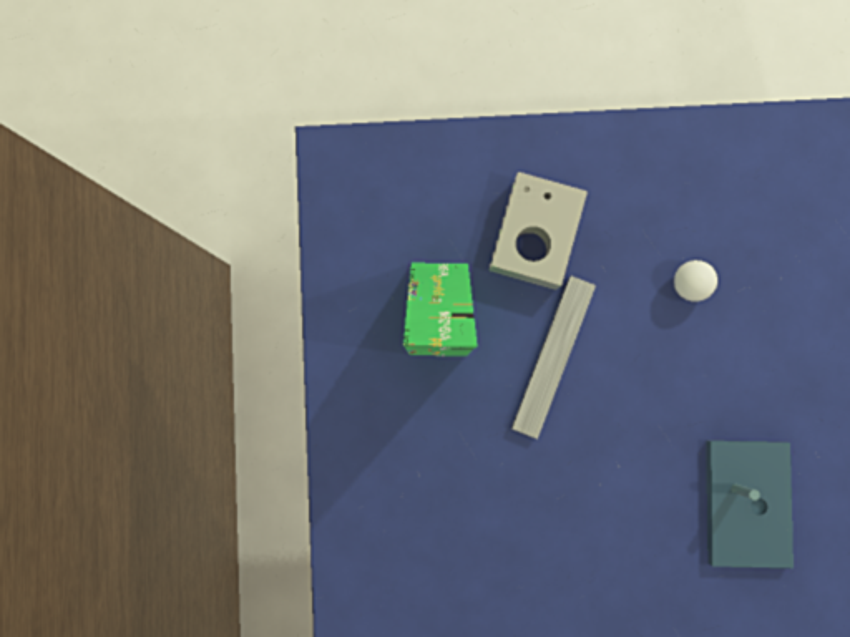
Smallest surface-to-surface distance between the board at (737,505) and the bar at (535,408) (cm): 14.8
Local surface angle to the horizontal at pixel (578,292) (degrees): 0
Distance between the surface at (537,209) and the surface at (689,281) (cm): 15.2
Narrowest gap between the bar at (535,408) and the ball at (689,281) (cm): 7.2
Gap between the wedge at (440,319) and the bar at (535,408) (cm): 6.3
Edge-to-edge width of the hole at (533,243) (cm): 3.3
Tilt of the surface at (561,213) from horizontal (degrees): 0
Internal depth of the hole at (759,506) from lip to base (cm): 0.6
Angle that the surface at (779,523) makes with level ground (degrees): 0
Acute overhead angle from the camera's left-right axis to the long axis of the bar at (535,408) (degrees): 68
